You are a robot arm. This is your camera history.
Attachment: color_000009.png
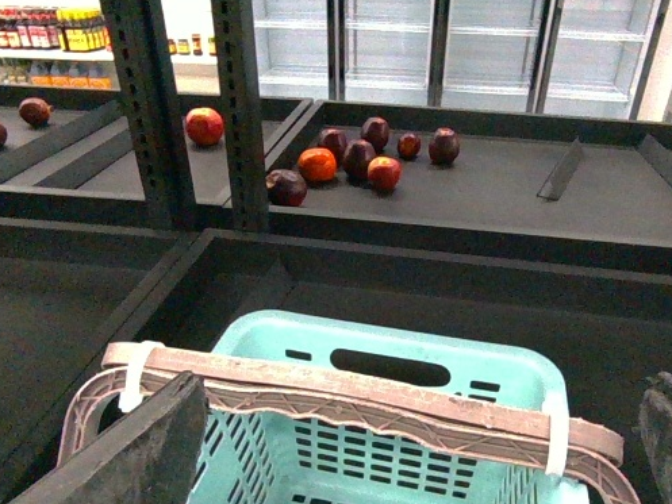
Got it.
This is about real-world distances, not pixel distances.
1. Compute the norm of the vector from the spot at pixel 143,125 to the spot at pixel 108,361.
They're about 64.3cm apart.
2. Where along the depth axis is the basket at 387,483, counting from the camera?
Approximately 52.7cm.
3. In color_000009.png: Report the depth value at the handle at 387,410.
Depth: 24.7cm.
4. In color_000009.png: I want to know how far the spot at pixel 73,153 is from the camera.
I'd estimate 150.6cm.
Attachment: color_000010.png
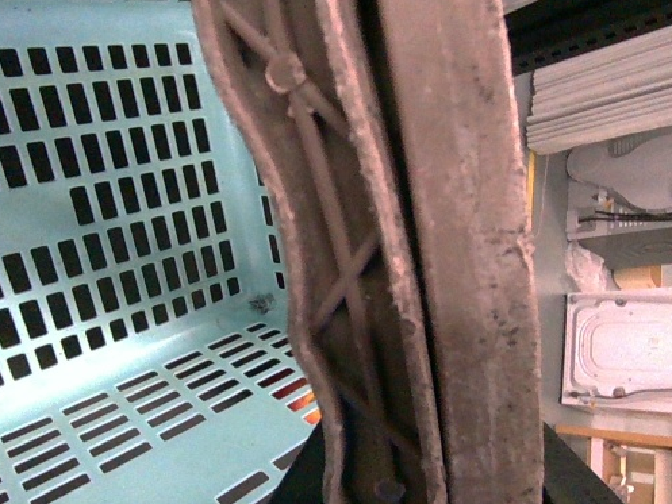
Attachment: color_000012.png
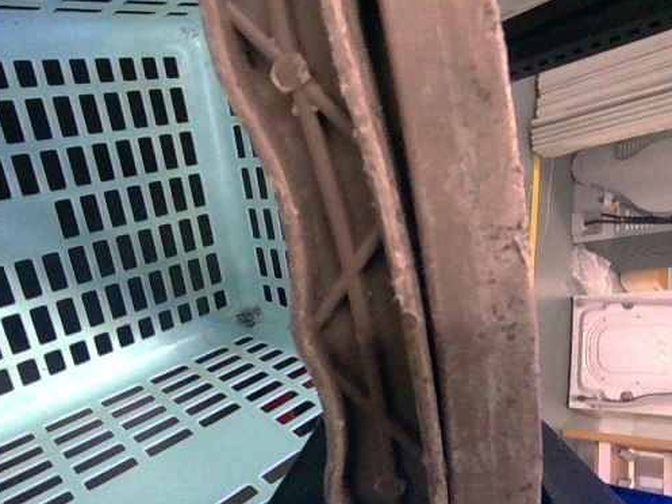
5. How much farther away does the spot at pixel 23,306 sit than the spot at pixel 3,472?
Depth difference is 4.2cm.
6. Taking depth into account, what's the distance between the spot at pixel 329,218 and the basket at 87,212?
Best guess: 27.7cm.
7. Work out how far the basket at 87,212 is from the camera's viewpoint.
I'd estimate 31.6cm.
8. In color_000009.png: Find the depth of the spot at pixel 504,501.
44.4cm or so.
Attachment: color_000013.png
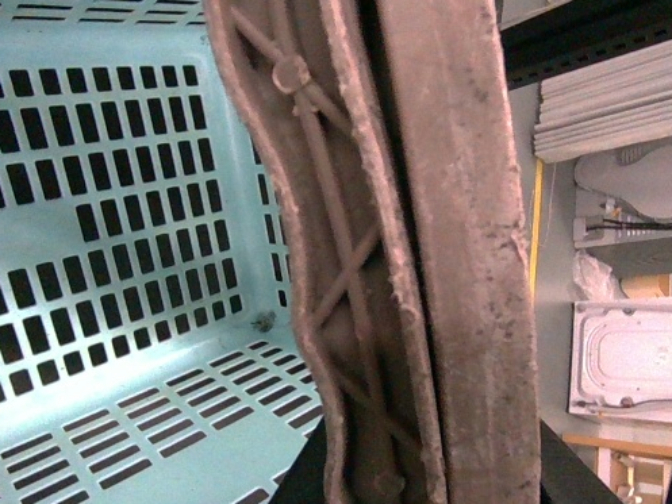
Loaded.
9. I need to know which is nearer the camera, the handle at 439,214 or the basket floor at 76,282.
It's the handle.
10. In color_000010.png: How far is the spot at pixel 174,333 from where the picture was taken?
The spot at pixel 174,333 sits about 35.7cm away.
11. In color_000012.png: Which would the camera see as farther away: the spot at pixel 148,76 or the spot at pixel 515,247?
The spot at pixel 148,76 is deeper.
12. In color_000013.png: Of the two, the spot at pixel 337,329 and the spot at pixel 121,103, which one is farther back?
The spot at pixel 121,103 is further.
